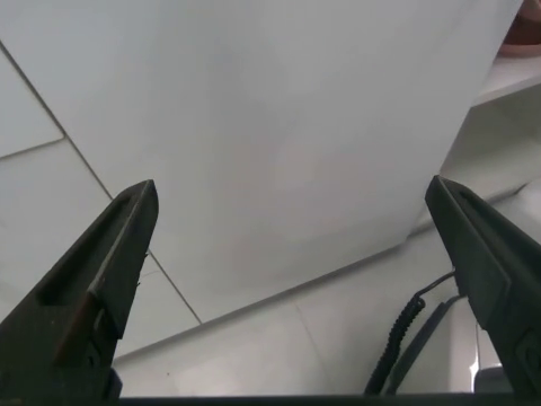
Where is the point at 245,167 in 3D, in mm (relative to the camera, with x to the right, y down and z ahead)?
(-23, -32, 331)

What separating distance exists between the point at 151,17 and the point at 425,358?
663 mm

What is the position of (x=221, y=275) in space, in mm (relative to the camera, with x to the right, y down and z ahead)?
(-64, 94, 474)

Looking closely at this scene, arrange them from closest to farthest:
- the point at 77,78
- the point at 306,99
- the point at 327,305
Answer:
1. the point at 77,78
2. the point at 306,99
3. the point at 327,305

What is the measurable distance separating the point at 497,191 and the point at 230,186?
57.5 cm

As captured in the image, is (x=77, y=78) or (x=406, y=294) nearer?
(x=77, y=78)

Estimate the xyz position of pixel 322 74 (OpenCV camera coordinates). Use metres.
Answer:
(0.040, -0.099, 0.286)

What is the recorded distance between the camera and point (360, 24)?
0.266 m

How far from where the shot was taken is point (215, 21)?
22.1cm

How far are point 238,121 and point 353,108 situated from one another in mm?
111

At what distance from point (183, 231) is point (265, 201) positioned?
89 millimetres

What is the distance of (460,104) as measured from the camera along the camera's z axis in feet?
1.294

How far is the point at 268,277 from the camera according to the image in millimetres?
543

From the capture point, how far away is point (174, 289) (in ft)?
1.492

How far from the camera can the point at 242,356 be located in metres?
0.647

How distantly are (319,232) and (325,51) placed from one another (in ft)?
0.882

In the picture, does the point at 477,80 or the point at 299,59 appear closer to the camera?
the point at 299,59

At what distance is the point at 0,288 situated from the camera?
0.327 m

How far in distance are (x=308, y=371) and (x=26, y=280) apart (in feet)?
1.542

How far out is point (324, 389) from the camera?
0.617 metres

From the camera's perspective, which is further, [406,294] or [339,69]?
[406,294]

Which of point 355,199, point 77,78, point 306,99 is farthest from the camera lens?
point 355,199

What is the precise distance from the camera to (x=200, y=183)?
1.061ft
